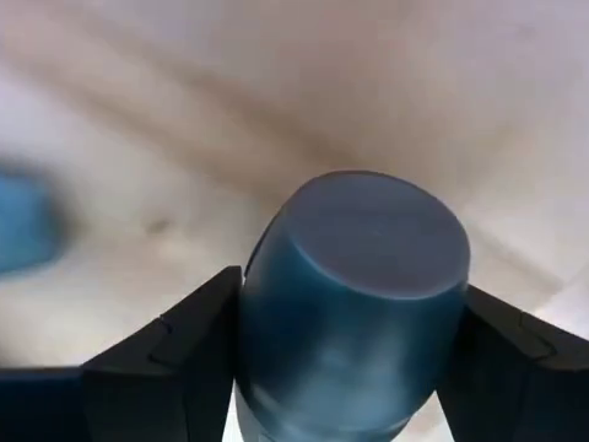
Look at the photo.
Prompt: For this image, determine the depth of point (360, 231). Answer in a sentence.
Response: By my estimate, point (360, 231) is 7.4cm from the camera.

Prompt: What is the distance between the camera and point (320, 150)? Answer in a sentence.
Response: From the lens, point (320, 150) is about 10.2cm away.

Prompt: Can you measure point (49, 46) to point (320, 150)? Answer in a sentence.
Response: The distance separating point (49, 46) and point (320, 150) is roughly 7.3cm.

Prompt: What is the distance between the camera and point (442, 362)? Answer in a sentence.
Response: Point (442, 362) sits 8.0cm from the camera.

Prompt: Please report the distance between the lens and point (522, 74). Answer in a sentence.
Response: The camera depth at point (522, 74) is 8.5cm.

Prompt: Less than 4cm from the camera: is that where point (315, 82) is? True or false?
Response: false

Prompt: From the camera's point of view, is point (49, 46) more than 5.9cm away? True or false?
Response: true

